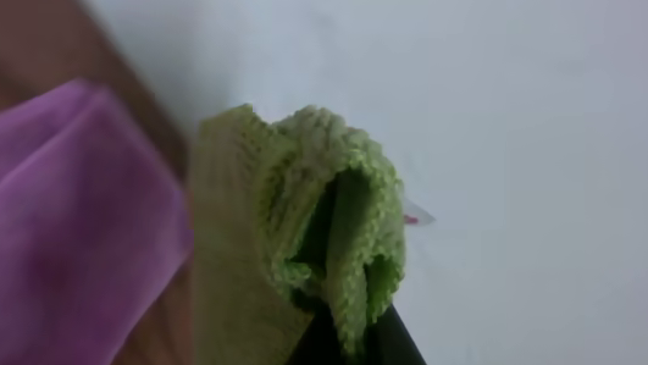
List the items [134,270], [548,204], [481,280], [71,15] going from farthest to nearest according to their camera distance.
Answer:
[481,280]
[548,204]
[71,15]
[134,270]

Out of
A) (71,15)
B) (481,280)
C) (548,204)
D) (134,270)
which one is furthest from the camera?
(481,280)

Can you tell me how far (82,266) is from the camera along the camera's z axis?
0.222 meters

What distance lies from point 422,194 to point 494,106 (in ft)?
0.325

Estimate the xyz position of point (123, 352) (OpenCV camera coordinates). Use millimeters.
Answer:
(-140, 119, 289)

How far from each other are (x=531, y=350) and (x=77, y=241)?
1.502 feet

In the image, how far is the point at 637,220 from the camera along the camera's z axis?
33.5 centimetres

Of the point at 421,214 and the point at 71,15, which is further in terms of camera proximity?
the point at 421,214

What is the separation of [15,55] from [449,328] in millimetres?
461

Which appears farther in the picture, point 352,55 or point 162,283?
point 352,55

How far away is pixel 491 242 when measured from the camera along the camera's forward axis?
370mm

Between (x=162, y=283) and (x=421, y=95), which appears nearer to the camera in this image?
(x=162, y=283)

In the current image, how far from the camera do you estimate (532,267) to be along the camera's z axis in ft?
1.238

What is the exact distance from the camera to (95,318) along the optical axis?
0.747 ft

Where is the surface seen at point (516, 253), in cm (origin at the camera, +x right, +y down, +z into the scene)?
(18.8, 6.9, 37.2)

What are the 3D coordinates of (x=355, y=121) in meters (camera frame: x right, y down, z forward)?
(0.028, -0.052, 0.336)

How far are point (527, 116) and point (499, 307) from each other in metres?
0.215

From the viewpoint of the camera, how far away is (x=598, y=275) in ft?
1.210

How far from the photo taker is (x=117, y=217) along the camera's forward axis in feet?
0.770

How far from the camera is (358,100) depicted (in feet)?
1.069

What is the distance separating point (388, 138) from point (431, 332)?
25.9 centimetres

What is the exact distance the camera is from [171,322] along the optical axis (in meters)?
0.322

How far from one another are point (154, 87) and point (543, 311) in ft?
1.438
